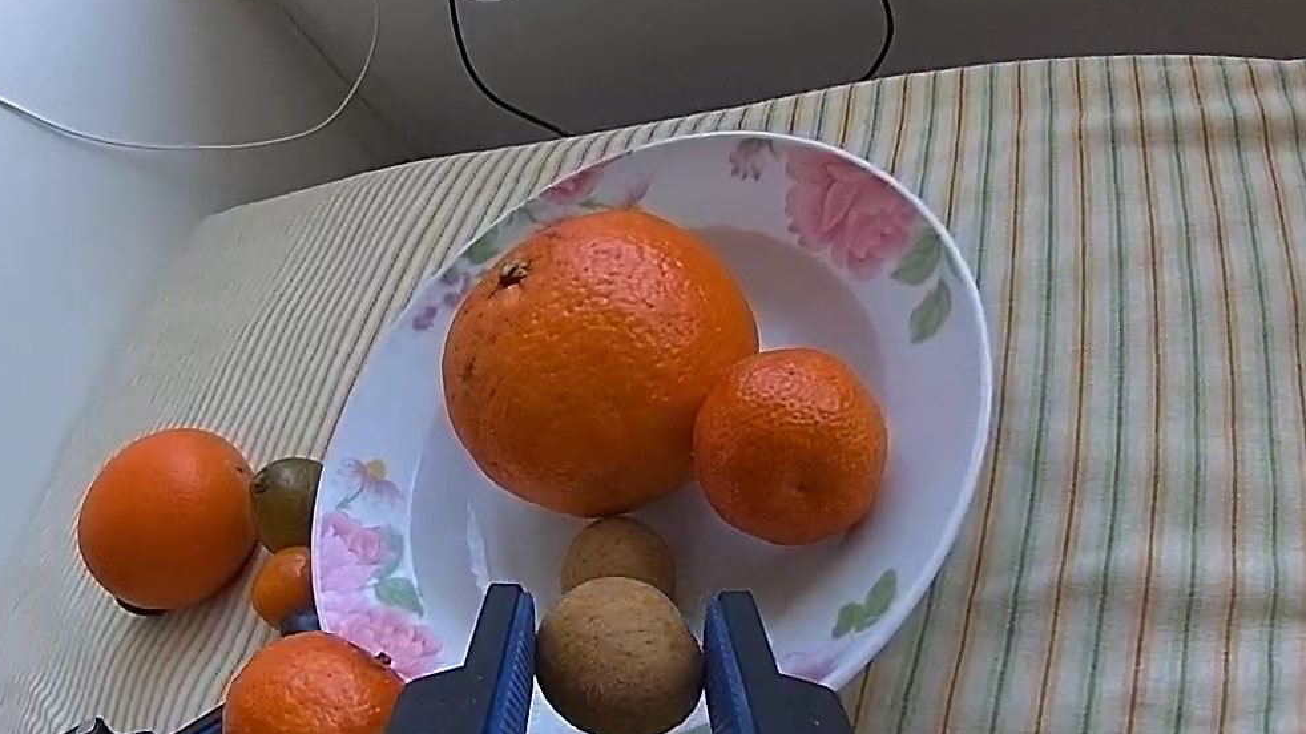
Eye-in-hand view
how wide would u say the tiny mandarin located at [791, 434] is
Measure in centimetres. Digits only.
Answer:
3.7
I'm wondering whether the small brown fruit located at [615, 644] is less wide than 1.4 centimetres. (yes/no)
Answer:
No.
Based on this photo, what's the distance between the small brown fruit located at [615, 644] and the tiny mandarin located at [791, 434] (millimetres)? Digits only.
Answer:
50
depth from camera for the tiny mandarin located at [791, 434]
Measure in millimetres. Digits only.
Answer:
143
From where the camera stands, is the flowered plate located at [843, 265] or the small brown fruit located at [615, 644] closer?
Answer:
small brown fruit
